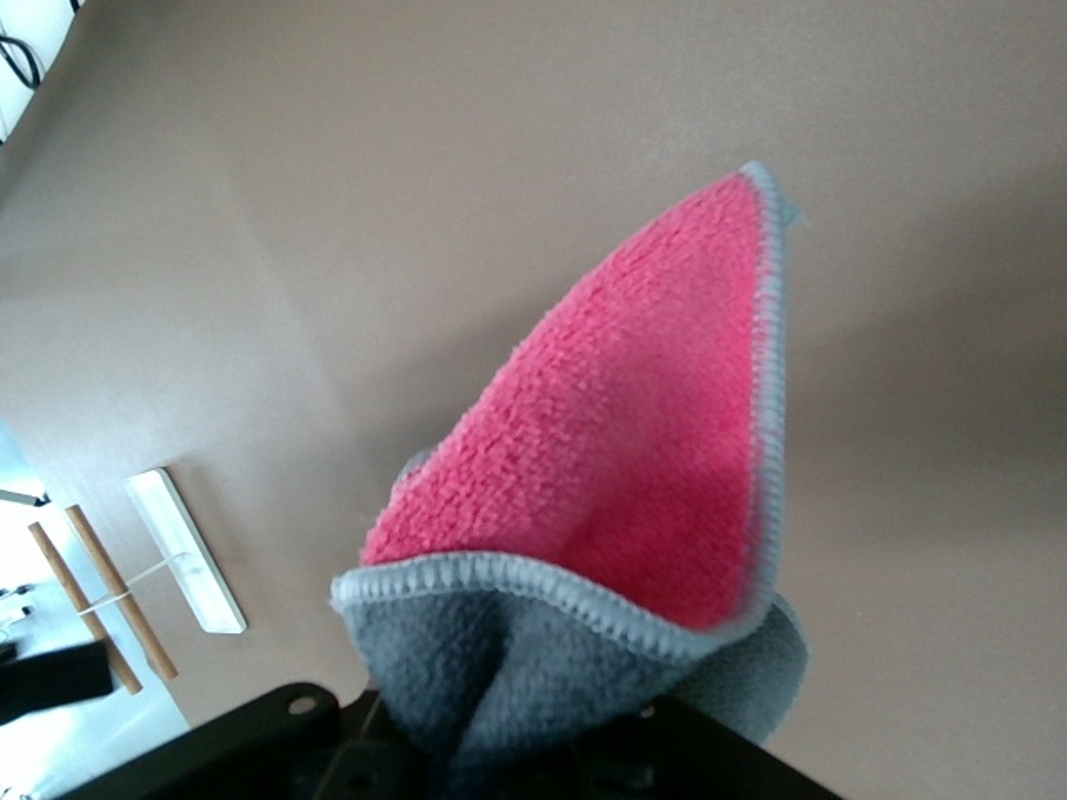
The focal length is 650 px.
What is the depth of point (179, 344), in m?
0.687
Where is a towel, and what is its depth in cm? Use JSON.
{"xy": [546, 632], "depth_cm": 10.0}
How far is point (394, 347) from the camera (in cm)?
52.4
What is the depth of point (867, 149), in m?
0.310
